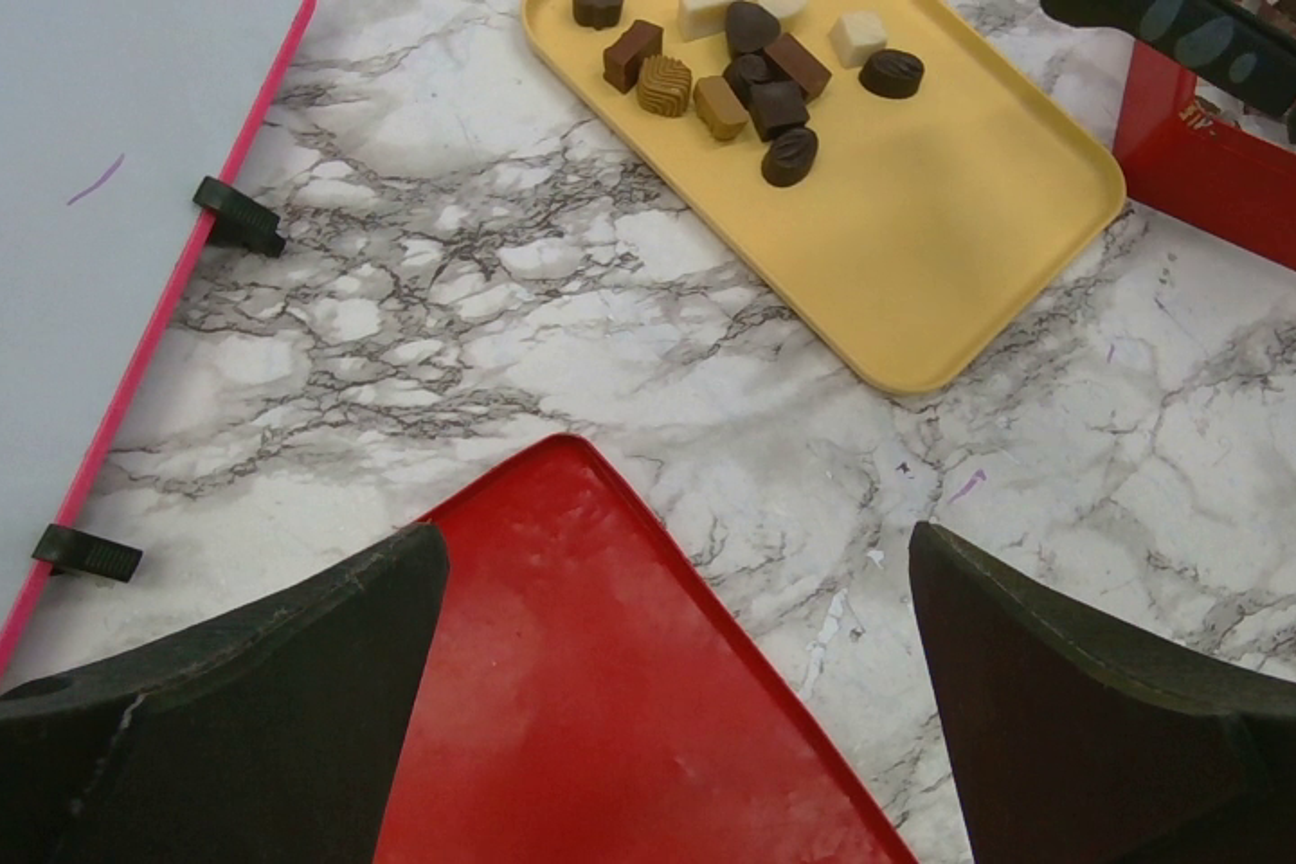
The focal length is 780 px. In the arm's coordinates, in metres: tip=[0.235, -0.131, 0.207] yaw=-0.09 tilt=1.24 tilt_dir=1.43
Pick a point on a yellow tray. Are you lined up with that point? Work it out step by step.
Yellow tray: at (956, 197)
Spot straight below the gripper: (616, 650)
Offset right in the picture: about 0.178 m
Offset up in the picture: about 0.247 m
Picture right, in the arm's axes = (cos(yaw), sin(yaw)) = (cos(-0.09), sin(-0.09)) = (0.996, -0.090)
Picture up, in the arm's axes = (-sin(yaw), cos(yaw)) = (0.090, 0.996)
Move = offset right * picture right + offset up * picture up = 0.178 * (0.996, -0.090) + 0.247 * (0.090, 0.996) = (0.200, 0.230) m
New position = tip + move = (0.235, -0.131) + (0.200, 0.230) = (0.435, 0.099) m
Length of the move = sqrt(0.200^2 + 0.230^2) = 0.305 m
Lined up (within 0.02 m)? 0.305 >= 0.02, so no
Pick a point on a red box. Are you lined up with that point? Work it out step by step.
Red box: at (1206, 171)
Spot straight below the gripper: (616, 650)
Offset right in the picture: about 0.311 m
Offset up in the picture: about 0.256 m
Picture right, in the arm's axes = (cos(yaw), sin(yaw)) = (cos(-0.09), sin(-0.09)) = (0.996, -0.090)
Picture up, in the arm's axes = (-sin(yaw), cos(yaw)) = (0.090, 0.996)
Move = offset right * picture right + offset up * picture up = 0.311 * (0.996, -0.090) + 0.256 * (0.090, 0.996) = (0.333, 0.227) m
New position = tip + move = (0.235, -0.131) + (0.333, 0.227) = (0.568, 0.096) m
Length of the move = sqrt(0.333^2 + 0.227^2) = 0.403 m
Lined up (within 0.02 m)? 0.403 >= 0.02, so no
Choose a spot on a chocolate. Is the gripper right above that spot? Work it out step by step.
Chocolate: at (893, 71)
Spot straight below the gripper: (616, 650)
Offset right in the picture: about 0.139 m
Offset up in the picture: about 0.314 m
Picture right, in the arm's axes = (cos(yaw), sin(yaw)) = (cos(-0.09), sin(-0.09)) = (0.996, -0.090)
Picture up, in the arm's axes = (-sin(yaw), cos(yaw)) = (0.090, 0.996)
Move = offset right * picture right + offset up * picture up = 0.139 * (0.996, -0.090) + 0.314 * (0.090, 0.996) = (0.167, 0.300) m
New position = tip + move = (0.235, -0.131) + (0.167, 0.300) = (0.402, 0.169) m
Length of the move = sqrt(0.167^2 + 0.300^2) = 0.343 m
Lined up (within 0.02 m)? 0.343 >= 0.02, so no
